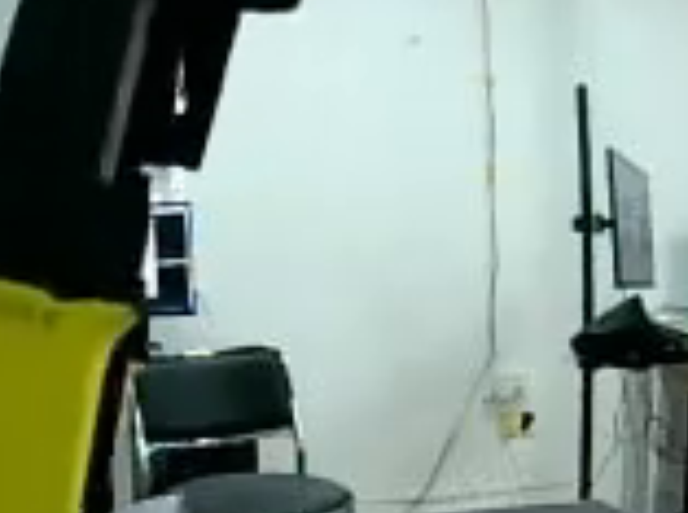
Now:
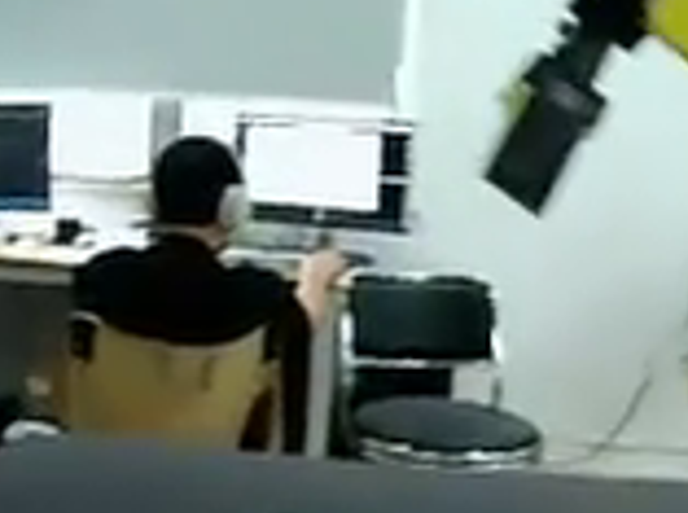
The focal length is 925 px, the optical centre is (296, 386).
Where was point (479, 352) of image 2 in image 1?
[280, 422]
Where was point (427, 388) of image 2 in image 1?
[231, 464]
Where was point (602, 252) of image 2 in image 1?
[391, 306]
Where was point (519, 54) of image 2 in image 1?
[282, 112]
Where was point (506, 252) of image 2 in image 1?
[292, 317]
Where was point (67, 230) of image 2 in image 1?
out of view
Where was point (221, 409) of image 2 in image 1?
hidden
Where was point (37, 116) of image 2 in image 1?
out of view
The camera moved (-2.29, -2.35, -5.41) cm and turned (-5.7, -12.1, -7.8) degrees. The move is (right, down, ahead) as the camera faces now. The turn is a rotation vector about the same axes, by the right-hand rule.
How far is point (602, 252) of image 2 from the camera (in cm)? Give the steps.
In image 1: (391, 306)
Lens distortion: too large to triangulate
Depth by eye ≈ 282.7 cm
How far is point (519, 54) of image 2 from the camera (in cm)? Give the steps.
In image 1: (282, 112)
Lens distortion: too large to triangulate
Depth by eye ≈ 272.5 cm
